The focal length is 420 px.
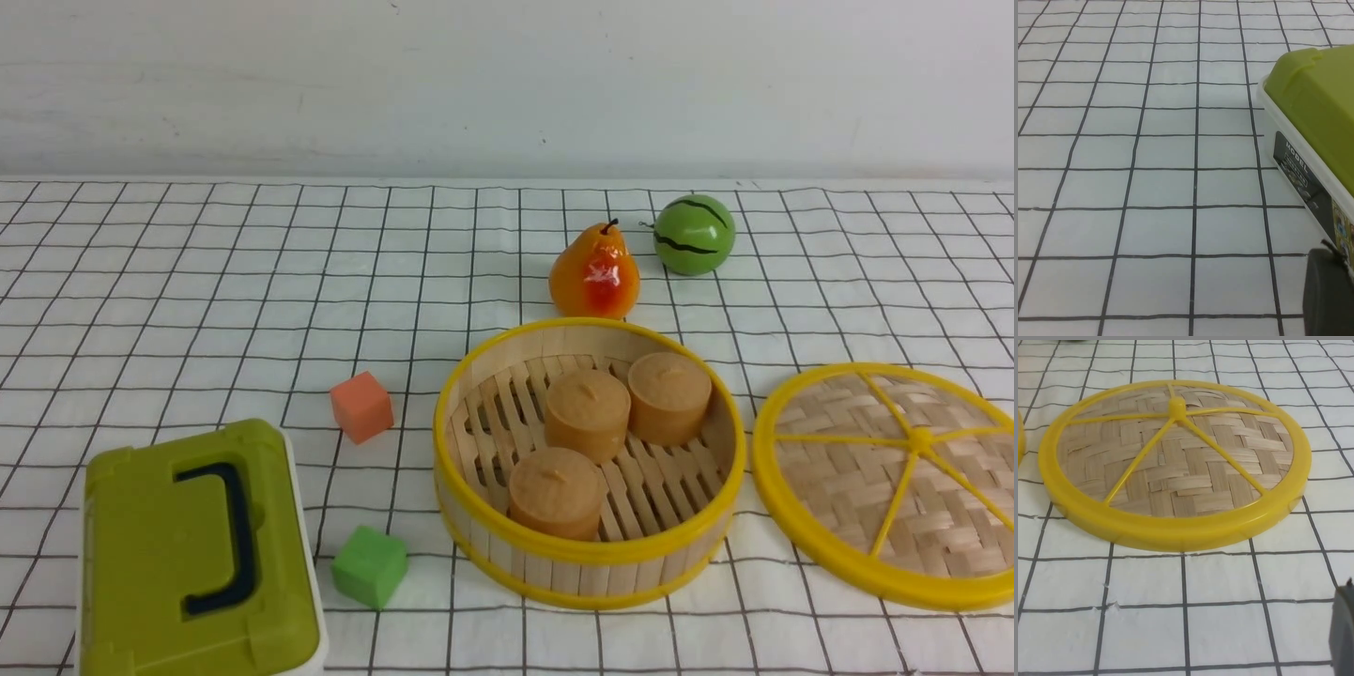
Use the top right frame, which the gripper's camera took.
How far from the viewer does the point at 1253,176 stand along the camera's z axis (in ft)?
1.15

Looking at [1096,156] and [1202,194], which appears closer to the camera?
[1202,194]

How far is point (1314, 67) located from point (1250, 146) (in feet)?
0.37

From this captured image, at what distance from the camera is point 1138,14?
617 mm

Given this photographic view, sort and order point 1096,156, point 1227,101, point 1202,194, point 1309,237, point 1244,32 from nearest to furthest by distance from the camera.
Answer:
point 1309,237 → point 1202,194 → point 1096,156 → point 1227,101 → point 1244,32

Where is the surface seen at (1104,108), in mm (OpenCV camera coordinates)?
(-82, -60, 433)

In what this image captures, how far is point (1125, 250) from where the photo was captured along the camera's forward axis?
11.68 inches

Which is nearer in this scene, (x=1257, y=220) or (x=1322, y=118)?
(x=1322, y=118)

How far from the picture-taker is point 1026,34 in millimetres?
568

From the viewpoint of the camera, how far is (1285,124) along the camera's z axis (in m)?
0.29

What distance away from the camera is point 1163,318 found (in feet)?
0.84

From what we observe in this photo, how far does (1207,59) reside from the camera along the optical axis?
0.51m

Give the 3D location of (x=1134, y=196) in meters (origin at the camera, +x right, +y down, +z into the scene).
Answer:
(-0.041, 0.022, 0.337)

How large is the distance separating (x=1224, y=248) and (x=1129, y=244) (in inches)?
2.66

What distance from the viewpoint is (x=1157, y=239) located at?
30.4 cm

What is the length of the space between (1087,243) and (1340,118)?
0.19 meters

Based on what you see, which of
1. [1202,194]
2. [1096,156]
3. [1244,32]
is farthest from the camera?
[1244,32]

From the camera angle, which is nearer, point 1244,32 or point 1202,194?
point 1202,194

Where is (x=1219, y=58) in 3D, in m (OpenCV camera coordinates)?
(0.040, -0.132, 0.510)

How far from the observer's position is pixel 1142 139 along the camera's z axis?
0.39 meters

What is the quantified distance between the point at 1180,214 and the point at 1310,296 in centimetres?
21.8

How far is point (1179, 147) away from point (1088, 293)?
0.16 metres

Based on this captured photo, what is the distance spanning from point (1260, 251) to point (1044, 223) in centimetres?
16.0
